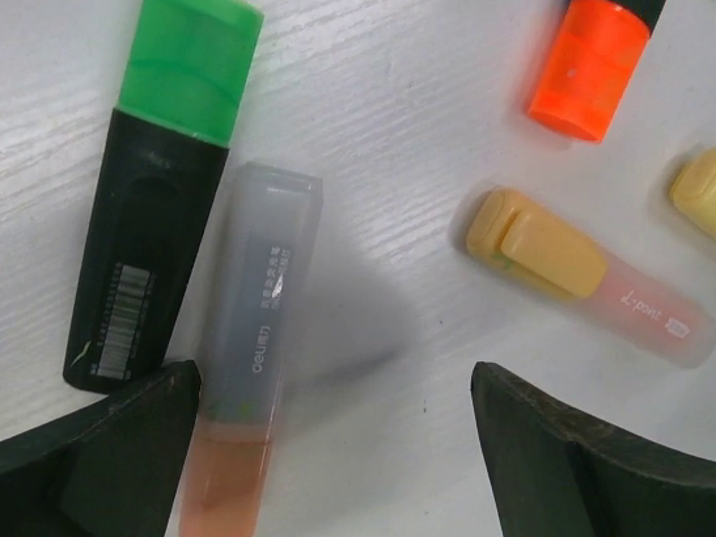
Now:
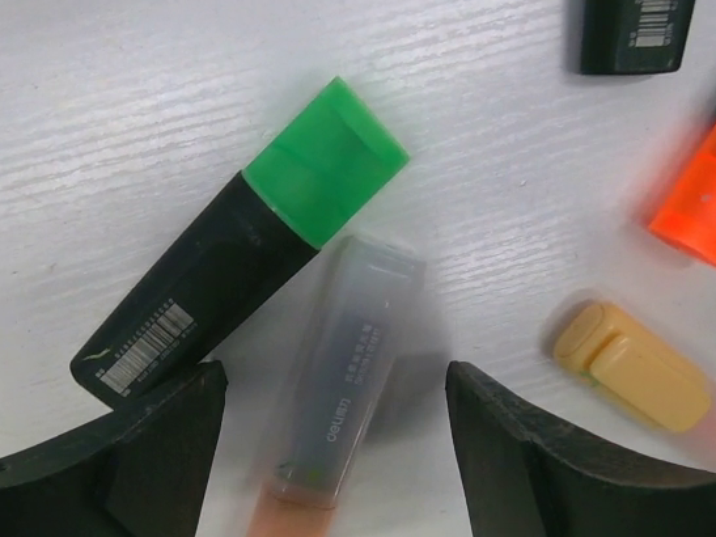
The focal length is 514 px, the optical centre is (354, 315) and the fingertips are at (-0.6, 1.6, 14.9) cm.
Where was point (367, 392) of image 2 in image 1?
[284, 313]
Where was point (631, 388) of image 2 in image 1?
[540, 261]
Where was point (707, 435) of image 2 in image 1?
[609, 296]
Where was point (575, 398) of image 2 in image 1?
[492, 289]
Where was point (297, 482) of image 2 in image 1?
[229, 421]
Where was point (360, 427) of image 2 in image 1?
[285, 353]
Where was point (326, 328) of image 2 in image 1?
[235, 258]
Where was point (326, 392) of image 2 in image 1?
[244, 323]
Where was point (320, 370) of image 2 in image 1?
[236, 301]
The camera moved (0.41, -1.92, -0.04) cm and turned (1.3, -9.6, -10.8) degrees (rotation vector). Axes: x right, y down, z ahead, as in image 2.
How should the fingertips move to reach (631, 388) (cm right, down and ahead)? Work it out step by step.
Match in image 1: (540, 261)
Lens distortion: small
With the camera's turn undone = (540, 261) rotated by (-1.3, 9.6, 10.8) degrees = (650, 316)
Shift in y = 316 - 388 = -72 px
Pixels from centre = 316 - 315 = 1 px
Depth = (focal length * move down - pixels from centre * move ahead) / shift = (514 * (-1.92) - 1 * (-0.04)) / (-72) = (-986.88 - (-0.04)) / (-72) = -986.84 / (-72) = 13.7 cm
Right of the camera = (x - centre x) * depth / focal length = (631 - 354) * 13.7 / 514 = 7.4 cm
Down from the camera = (y - centre y) * depth / focal length = (388 - 315) * 13.7 / 514 = 1.9 cm
From the fingertips = (right, down, depth) - fingertips = (7.4, 1.9, 13.7) - (-0.6, 1.6, 14.9) = (8.0, 0.3, -1.2) cm
Would the fingertips close on that exact spot? no
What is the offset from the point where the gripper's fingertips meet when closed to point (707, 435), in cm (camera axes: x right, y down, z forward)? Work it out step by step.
Match in image 1: (609, 296)
Lens distortion: small
With the camera's turn undone = (609, 296) rotated by (-1.3, 9.6, 10.8) degrees = (725, 368)
Shift in y = 368 - 435 = -67 px
Pixels from centre = 368 - 315 = 53 px
Depth = (focal length * move down - pixels from centre * move ahead) / shift = (514 * (-1.92) - 53 * (-0.04)) / (-67) = (-986.88 - (-2.12)) / (-67) = -984.76 / (-67) = 14.7 cm
Right of the camera = (x - centre x) * depth / focal length = (707 - 354) * 14.7 / 514 = 10.1 cm
Down from the camera = (y - centre y) * depth / focal length = (435 - 315) * 14.7 / 514 = 3.4 cm
From the fingertips = (right, down, depth) - fingertips = (10.1, 3.4, 14.7) - (-0.6, 1.6, 14.9) = (10.7, 1.8, -0.2) cm
Would the fingertips close on that exact spot? no
